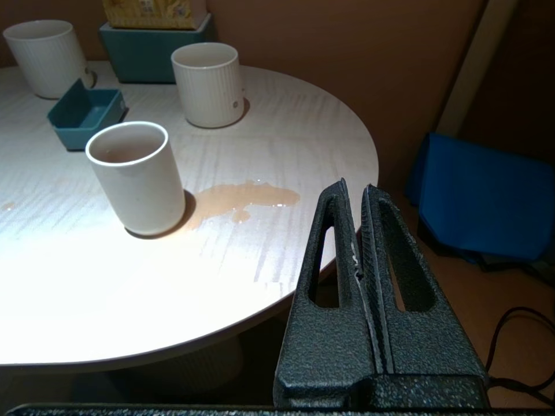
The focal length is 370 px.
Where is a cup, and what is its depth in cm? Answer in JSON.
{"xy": [41, 39], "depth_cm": 53.8}
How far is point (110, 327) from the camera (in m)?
0.314
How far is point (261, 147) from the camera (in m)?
0.521
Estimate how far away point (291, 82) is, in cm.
67.6
